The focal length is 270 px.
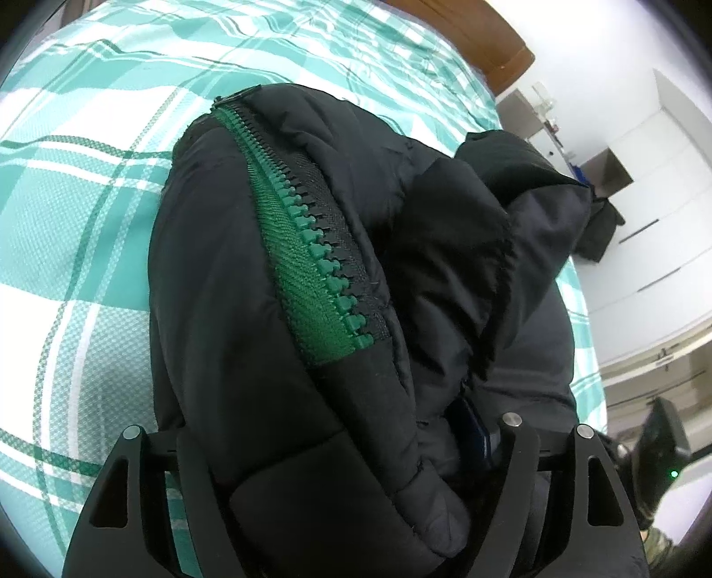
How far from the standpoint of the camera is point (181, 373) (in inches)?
2.56

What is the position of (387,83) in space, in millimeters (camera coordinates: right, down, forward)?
(67, -423, 422)

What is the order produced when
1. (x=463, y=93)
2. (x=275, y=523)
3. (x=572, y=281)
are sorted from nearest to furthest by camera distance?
(x=275, y=523) < (x=572, y=281) < (x=463, y=93)

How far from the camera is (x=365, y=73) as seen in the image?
372 millimetres

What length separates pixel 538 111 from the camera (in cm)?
135.4

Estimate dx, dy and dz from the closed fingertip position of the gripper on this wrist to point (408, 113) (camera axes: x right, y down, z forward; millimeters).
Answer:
(87, -329, 235)

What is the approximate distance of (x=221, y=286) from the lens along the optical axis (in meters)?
0.06

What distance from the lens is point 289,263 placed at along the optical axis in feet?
0.22

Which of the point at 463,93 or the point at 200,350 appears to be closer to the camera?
the point at 200,350

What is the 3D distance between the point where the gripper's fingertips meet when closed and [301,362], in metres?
0.07

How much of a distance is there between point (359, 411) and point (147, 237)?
122 millimetres

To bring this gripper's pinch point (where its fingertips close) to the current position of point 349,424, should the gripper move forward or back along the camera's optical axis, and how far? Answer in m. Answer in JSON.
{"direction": "back", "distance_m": 0.071}

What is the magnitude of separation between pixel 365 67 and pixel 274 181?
52.3 centimetres

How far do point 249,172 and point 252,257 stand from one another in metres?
0.03

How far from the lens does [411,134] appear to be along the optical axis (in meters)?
0.33

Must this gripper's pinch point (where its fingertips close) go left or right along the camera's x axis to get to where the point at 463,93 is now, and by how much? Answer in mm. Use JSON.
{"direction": "right", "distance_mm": 504}

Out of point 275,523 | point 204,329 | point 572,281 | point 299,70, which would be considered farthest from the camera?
point 572,281

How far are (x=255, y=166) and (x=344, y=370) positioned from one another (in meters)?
0.07

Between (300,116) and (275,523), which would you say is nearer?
(275,523)

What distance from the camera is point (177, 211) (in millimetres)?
73

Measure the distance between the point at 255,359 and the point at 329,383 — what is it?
0.060ft

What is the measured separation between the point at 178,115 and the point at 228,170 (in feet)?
0.42

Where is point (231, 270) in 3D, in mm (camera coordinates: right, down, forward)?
(-31, -7, 65)

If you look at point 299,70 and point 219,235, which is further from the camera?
point 299,70

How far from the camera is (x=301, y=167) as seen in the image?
0.08 metres

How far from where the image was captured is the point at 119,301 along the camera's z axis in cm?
8.6

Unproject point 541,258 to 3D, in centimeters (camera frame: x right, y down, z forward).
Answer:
(7.2, -1.5, 8.7)
